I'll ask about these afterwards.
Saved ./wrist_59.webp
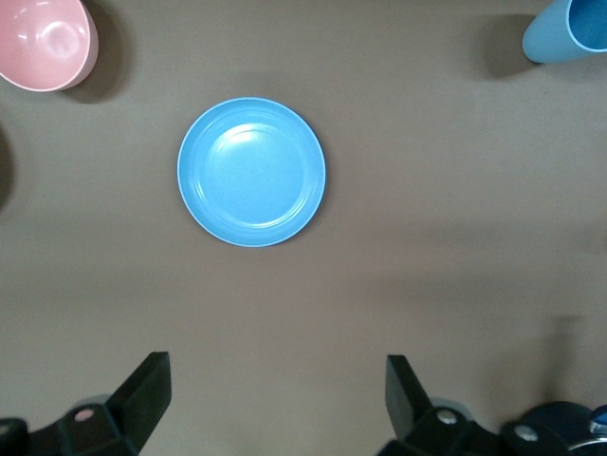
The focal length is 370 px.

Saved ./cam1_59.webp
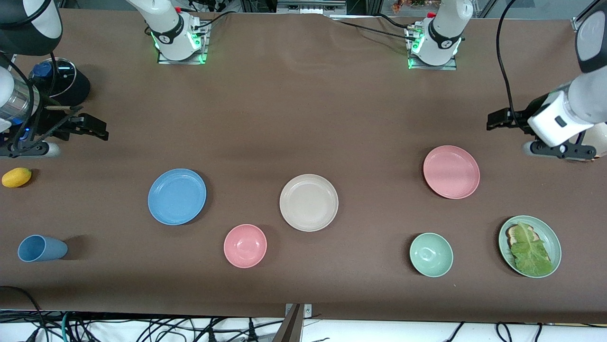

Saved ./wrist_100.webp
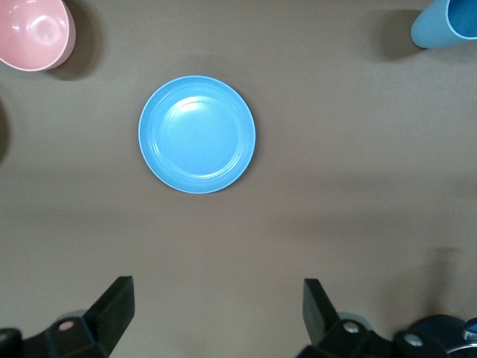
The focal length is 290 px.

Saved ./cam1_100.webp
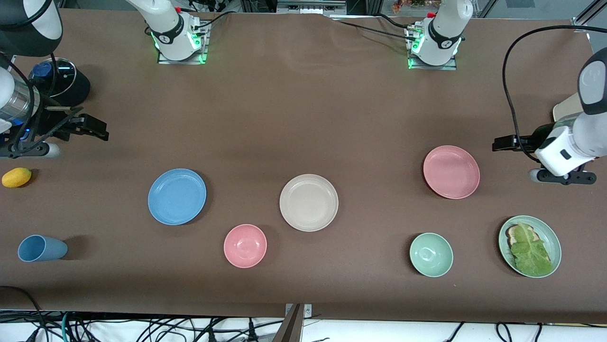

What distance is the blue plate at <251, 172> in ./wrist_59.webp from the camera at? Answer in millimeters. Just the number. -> 508
